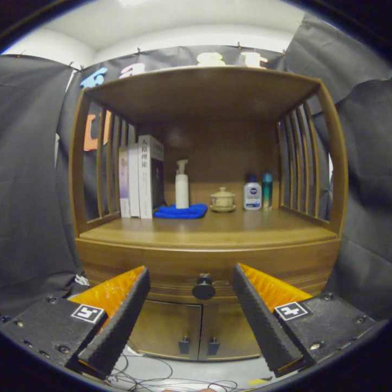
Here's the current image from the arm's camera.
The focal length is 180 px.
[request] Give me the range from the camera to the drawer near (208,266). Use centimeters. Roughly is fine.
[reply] About 27 centimeters.
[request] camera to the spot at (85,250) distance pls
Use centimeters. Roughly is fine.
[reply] About 29 centimeters.
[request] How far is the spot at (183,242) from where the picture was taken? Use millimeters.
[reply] About 293 millimeters.
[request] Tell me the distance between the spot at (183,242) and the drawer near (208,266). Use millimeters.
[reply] About 65 millimeters.
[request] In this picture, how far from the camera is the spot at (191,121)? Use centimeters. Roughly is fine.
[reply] About 59 centimeters.
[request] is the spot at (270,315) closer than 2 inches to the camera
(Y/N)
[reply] N.
